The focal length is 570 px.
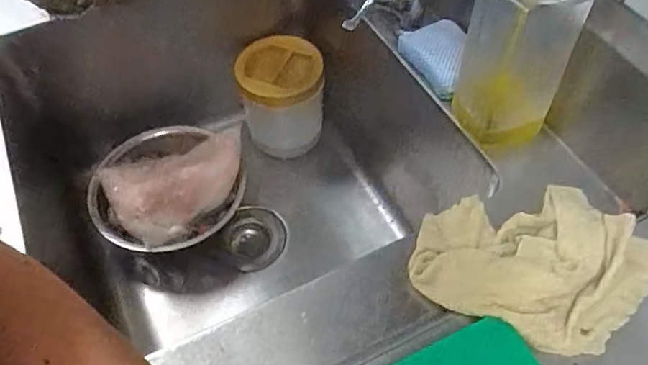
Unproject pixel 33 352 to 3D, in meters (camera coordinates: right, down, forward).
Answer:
(-0.139, 0.081, 0.275)

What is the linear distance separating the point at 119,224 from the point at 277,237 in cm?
24.6

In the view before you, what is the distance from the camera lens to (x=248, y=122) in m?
0.996

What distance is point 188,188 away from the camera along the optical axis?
2.760 feet

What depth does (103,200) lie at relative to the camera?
86.3cm

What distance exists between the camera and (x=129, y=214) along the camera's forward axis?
844 millimetres

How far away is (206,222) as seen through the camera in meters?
0.841

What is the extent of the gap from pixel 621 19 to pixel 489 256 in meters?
0.233

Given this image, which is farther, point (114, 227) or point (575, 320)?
point (114, 227)

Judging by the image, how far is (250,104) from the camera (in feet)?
3.220

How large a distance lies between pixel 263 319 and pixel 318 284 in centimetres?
5.8

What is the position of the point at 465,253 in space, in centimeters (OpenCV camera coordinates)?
(12.7, 6.3, 51.1)

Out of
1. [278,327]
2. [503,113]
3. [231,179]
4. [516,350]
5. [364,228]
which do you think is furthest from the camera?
[364,228]

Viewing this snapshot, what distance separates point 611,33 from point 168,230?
24.49 inches

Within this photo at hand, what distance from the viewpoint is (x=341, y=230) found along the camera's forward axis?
0.923 m

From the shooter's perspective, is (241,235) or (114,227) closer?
(114,227)

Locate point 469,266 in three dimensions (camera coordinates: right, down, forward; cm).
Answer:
(12.7, 7.3, 49.9)

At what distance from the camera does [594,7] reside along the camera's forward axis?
1.615 ft

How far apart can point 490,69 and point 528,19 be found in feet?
0.275

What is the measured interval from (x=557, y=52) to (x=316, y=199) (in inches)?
20.19

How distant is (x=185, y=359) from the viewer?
18.86 inches

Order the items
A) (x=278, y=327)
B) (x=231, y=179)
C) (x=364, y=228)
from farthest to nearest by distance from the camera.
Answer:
(x=364, y=228)
(x=231, y=179)
(x=278, y=327)

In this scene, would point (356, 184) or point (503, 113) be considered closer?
point (503, 113)
